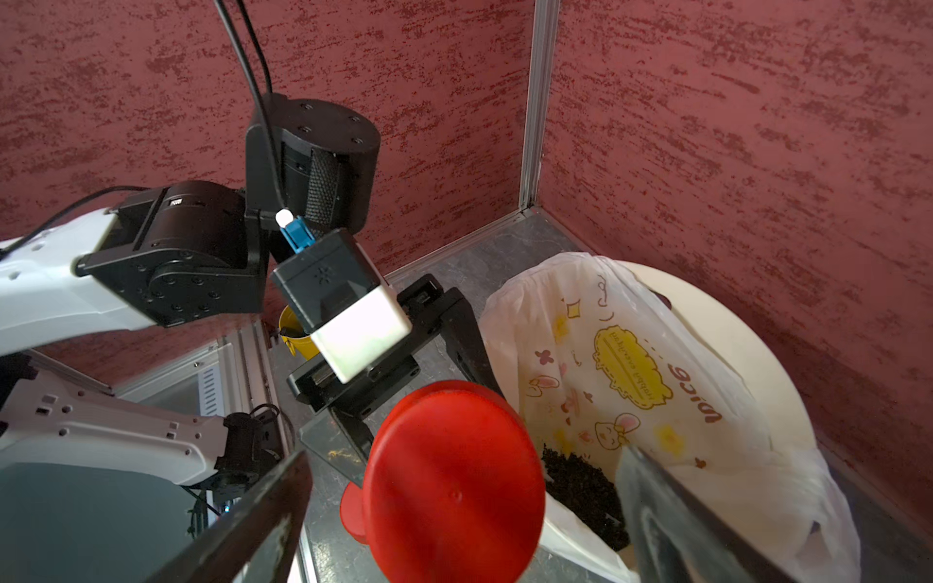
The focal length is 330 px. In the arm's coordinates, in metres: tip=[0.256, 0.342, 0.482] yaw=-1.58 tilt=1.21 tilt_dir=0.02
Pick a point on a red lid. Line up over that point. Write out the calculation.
Red lid: at (455, 476)
Where the gripper would land: (468, 491)
Offset right in the picture ≈ -0.005 m
Offset up in the picture ≈ 0.004 m
Picture right, in the arm's axes = (cos(yaw), sin(yaw)) = (cos(-1.58), sin(-1.58)) = (-0.009, -1.000)
Picture up, in the arm's axes = (-sin(yaw), cos(yaw)) = (1.000, -0.009)
Move = offset right × picture right + offset up × picture up = -0.005 × (-0.009, -1.000) + 0.004 × (1.000, -0.009) = (0.004, 0.005) m
Goal = tip + move = (0.256, 0.342) + (0.004, 0.005) = (0.260, 0.347) m
Length of the move = √(0.004² + 0.005²) = 0.006 m
Lined up before the move (within 0.02 m)? 0.006 < 0.02, so yes
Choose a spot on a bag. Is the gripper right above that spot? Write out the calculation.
Bag: at (607, 377)
Where the gripper would land: (468, 491)
Offset right in the picture ≈ 0.155 m
Offset up in the picture ≈ 0.168 m
Picture right, in the arm's axes = (cos(yaw), sin(yaw)) = (cos(-1.58), sin(-1.58)) = (-0.009, -1.000)
Picture up, in the arm's axes = (-sin(yaw), cos(yaw)) = (1.000, -0.009)
Move = offset right × picture right + offset up × picture up = 0.155 × (-0.009, -1.000) + 0.168 × (1.000, -0.009) = (0.167, -0.157) m
Goal = tip + move = (0.256, 0.342) + (0.167, -0.157) = (0.423, 0.185) m
Length of the move = √(0.167² + (-0.157)²) = 0.229 m
Lined up (within 0.02 m)? 0.229 ≥ 0.02, so no
